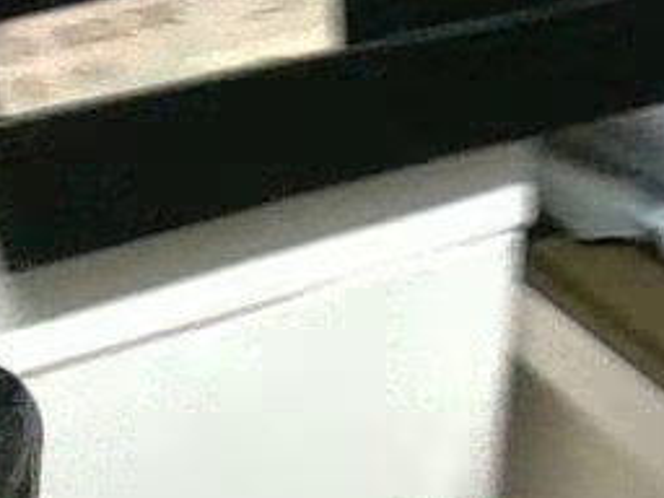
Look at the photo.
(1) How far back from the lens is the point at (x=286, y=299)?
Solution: approx. 10.2 in
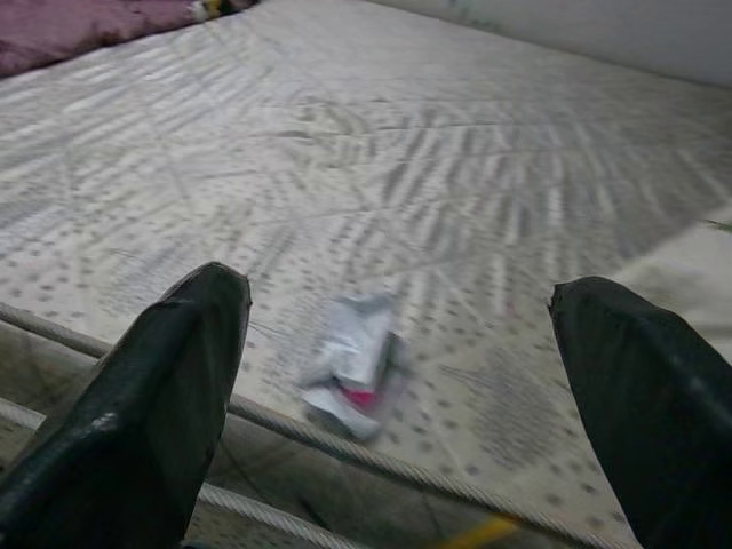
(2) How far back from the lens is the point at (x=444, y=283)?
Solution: approx. 16.9 in
